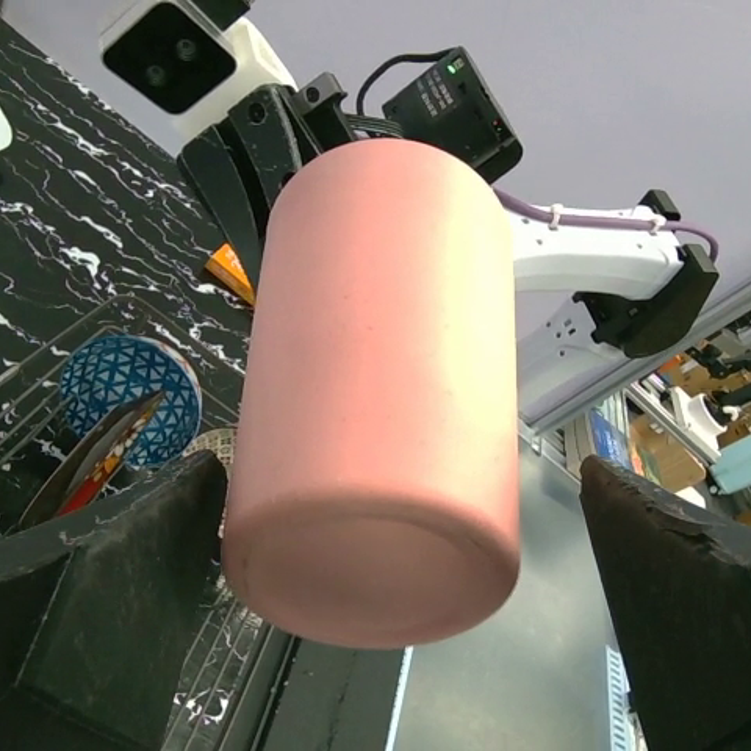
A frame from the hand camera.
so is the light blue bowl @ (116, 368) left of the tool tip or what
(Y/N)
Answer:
Y
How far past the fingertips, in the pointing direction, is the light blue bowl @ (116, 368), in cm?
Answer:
25.0 cm
